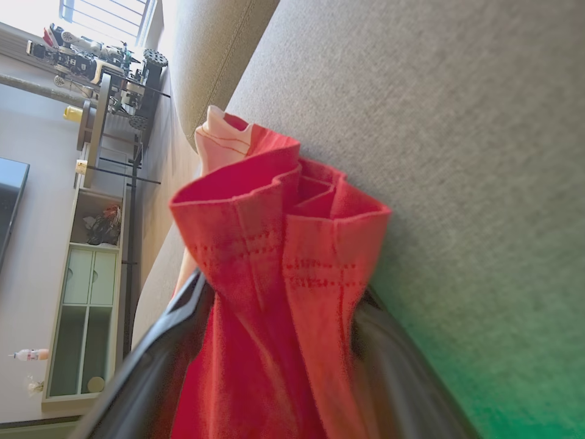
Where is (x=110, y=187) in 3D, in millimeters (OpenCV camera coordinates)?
(-1519, -271, 2421)

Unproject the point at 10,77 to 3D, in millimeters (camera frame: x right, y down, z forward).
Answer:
(-2663, -1360, 2662)

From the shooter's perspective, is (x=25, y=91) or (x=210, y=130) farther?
(x=25, y=91)

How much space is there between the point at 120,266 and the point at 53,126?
1.813 metres

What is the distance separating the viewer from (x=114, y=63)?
8.184 ft

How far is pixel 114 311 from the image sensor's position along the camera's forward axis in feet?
6.144

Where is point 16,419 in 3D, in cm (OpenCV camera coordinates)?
(-166.6, 120.4, 153.8)

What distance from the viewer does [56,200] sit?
95.05 inches

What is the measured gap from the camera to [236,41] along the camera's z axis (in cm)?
41.7

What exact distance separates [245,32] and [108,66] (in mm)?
2621

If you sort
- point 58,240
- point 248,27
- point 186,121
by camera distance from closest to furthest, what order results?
1. point 248,27
2. point 186,121
3. point 58,240

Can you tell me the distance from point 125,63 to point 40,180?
1.248 meters

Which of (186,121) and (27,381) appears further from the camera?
(27,381)

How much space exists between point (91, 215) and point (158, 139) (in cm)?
85.7

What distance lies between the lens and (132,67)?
258.5 centimetres

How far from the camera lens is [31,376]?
5.492 feet

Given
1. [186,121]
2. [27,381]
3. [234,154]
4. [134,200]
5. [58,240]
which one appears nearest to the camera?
[234,154]

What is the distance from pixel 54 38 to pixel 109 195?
1476 millimetres

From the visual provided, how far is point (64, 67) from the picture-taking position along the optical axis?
2.322 meters

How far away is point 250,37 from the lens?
0.415 metres

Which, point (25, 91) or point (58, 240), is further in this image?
point (25, 91)

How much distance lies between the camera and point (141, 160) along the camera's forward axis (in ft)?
9.120

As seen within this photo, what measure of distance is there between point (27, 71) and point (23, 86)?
0.233 metres
